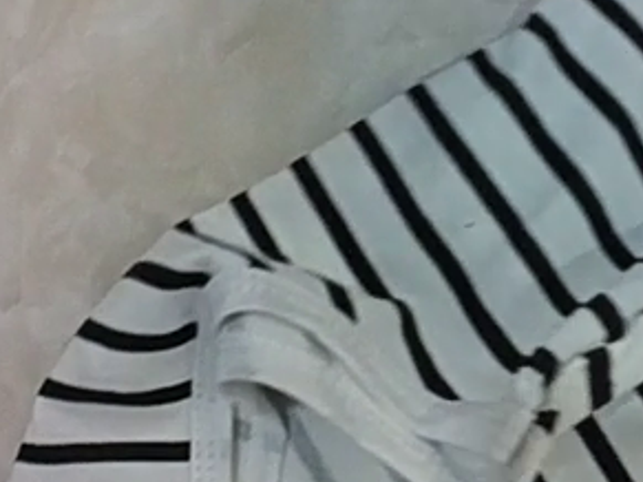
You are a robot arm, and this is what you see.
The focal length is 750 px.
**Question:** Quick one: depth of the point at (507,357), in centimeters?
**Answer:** About 17.5 cm

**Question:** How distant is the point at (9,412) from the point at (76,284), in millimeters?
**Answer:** About 46 mm

